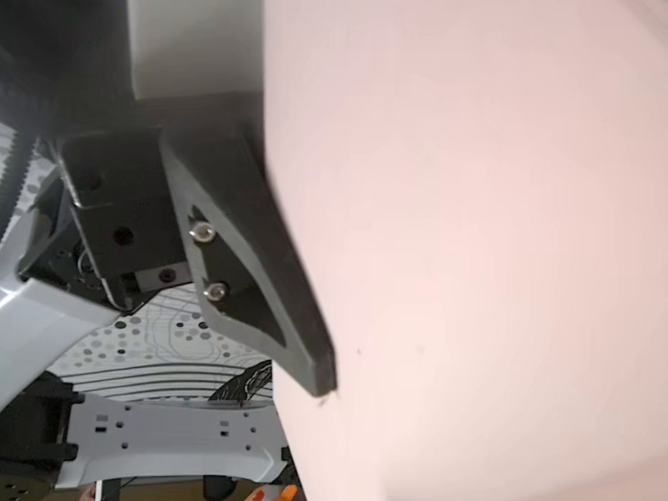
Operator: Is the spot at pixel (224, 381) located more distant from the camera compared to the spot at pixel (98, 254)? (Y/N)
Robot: Y
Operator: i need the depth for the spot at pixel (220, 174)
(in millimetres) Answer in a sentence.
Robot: From the lens, the spot at pixel (220, 174) is about 134 mm away.
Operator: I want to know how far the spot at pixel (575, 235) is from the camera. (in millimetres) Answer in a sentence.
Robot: In camera coordinates, the spot at pixel (575, 235) has a depth of 38 mm.
